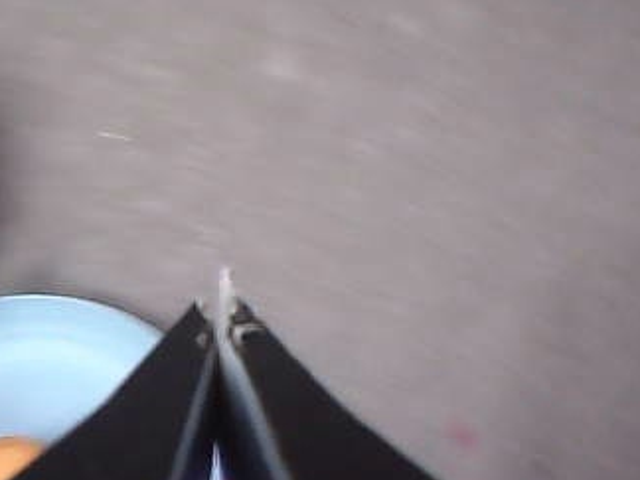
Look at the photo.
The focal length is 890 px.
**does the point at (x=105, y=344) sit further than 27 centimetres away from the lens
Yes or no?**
yes

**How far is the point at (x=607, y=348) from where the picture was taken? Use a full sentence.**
From the viewpoint of this photo, the point at (x=607, y=348) is 45.9 centimetres away.

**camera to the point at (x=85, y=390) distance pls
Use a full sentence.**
The point at (x=85, y=390) appears at a camera distance of 42.1 centimetres.

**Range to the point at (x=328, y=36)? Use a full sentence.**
From the viewpoint of this photo, the point at (x=328, y=36) is 55.0 centimetres away.

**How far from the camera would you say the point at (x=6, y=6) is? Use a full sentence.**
The range from the camera to the point at (x=6, y=6) is 54.3 centimetres.

